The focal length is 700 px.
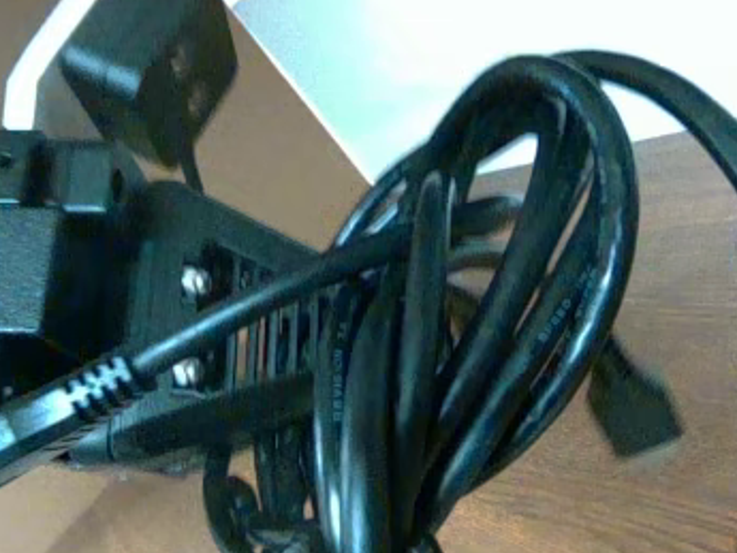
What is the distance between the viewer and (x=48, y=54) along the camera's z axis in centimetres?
18.0

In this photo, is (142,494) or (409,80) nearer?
(142,494)

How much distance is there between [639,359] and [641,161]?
286mm

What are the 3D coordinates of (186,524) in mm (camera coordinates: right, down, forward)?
(-186, 255, 703)

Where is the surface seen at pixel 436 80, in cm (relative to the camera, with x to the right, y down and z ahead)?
(8.5, -24.1, 86.6)

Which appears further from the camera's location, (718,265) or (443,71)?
(443,71)

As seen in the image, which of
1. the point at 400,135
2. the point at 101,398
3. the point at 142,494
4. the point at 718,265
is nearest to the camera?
the point at 101,398

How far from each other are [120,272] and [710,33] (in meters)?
0.594

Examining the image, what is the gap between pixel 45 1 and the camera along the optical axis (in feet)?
2.822

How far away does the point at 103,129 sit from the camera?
196mm

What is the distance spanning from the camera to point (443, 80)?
85.7 cm

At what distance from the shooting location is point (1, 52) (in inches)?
32.82

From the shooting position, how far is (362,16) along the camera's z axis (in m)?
0.873

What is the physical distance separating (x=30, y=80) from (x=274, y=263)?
0.253 feet

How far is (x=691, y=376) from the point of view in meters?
0.429

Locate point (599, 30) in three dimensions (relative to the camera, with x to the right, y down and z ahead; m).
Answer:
(0.219, -0.232, 0.663)

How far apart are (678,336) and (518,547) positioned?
18.0 cm

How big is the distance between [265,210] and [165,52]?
2.839 ft

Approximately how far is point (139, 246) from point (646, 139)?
0.656m

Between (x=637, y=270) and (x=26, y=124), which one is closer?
(x=26, y=124)

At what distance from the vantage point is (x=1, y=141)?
141 millimetres

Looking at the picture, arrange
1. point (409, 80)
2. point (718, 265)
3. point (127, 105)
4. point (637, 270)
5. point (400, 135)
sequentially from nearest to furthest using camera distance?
point (127, 105) < point (718, 265) < point (637, 270) < point (409, 80) < point (400, 135)

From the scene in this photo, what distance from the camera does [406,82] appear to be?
0.907 meters
